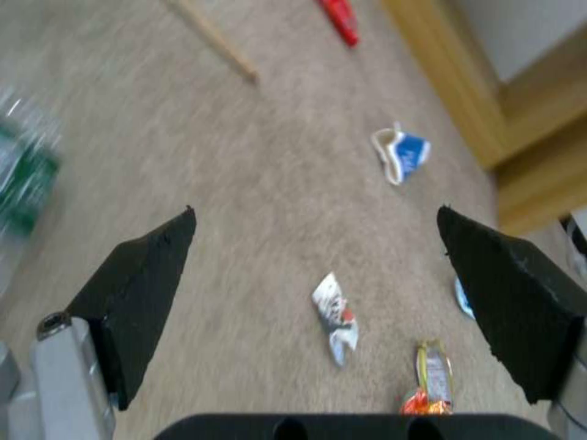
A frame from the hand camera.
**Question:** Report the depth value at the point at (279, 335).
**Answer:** Maybe 13.9 inches.

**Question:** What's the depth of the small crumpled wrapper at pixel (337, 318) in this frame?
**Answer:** About 15.3 inches from the camera.

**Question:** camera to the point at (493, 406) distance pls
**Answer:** 22.4 inches.

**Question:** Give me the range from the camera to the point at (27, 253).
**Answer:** Looks like 9.8 inches.

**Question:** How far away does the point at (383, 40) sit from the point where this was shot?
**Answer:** It's about 30.8 inches away.

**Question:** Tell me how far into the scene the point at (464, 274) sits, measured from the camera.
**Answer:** I'd say 4.1 inches.

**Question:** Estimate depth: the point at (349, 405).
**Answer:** About 14.9 inches.

